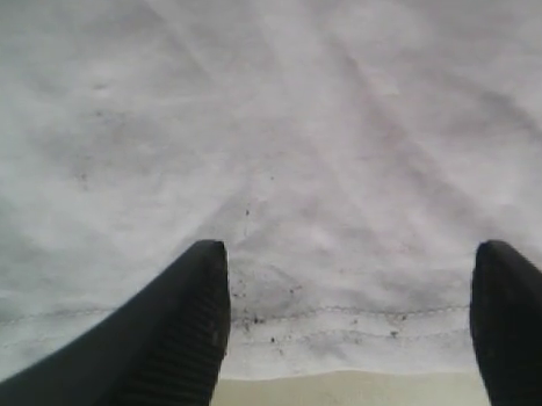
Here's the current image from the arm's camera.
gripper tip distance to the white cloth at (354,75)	0.06 metres
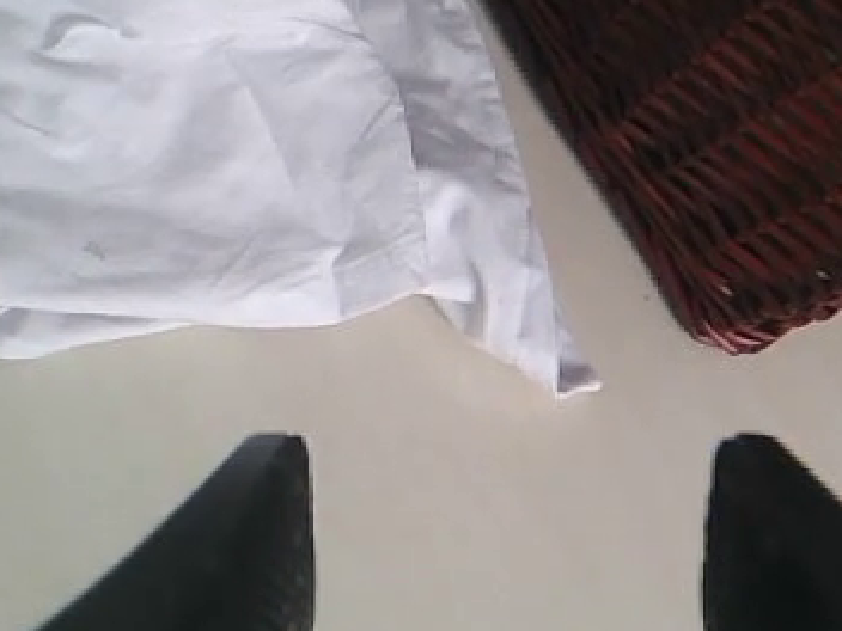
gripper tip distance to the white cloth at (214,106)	0.43 metres
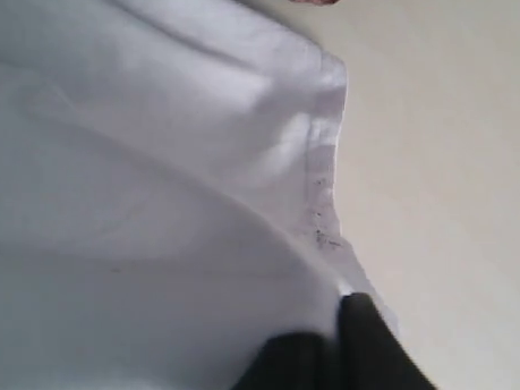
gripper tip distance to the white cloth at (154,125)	0.23 metres
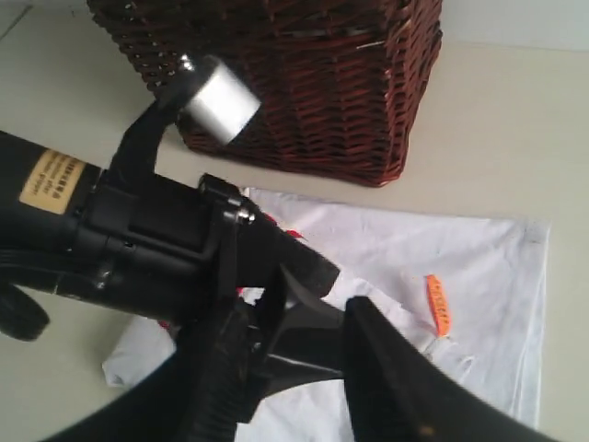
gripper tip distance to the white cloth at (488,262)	0.36 metres
